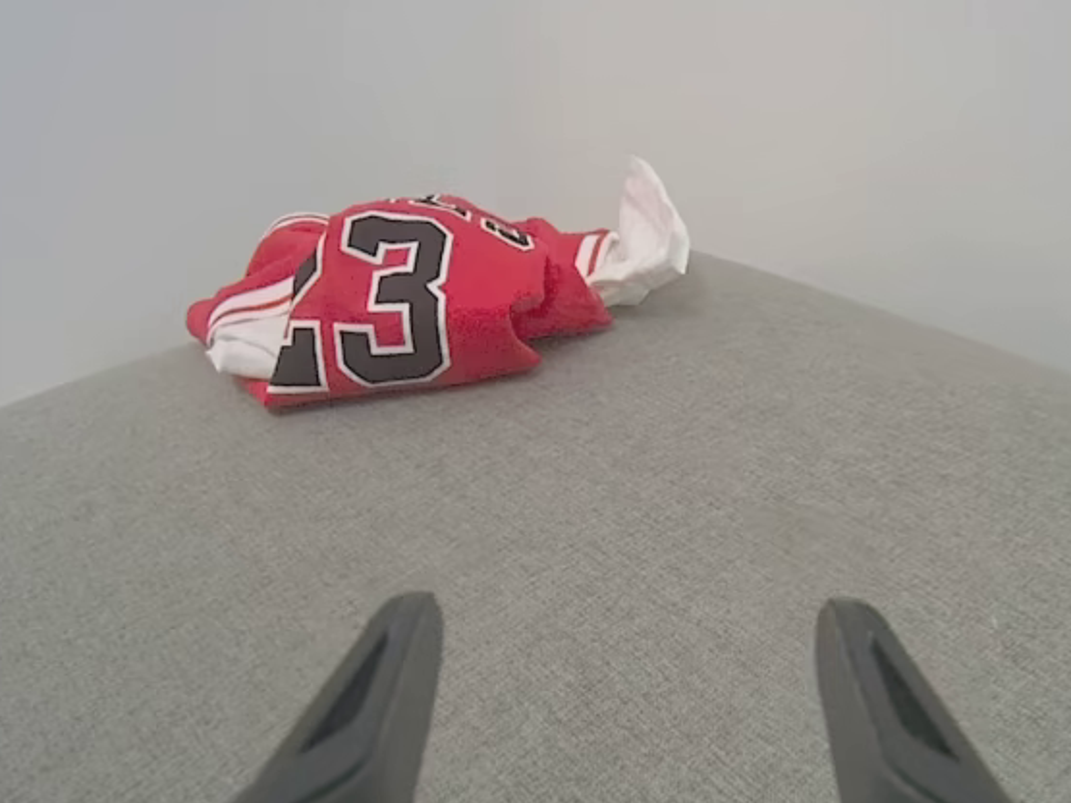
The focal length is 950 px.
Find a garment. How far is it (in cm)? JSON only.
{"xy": [400, 292], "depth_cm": 37.9}
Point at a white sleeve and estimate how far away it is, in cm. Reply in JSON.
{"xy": [641, 253], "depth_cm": 46.0}
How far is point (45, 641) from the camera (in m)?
0.300
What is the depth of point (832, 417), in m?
0.368
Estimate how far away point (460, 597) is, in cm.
28.8
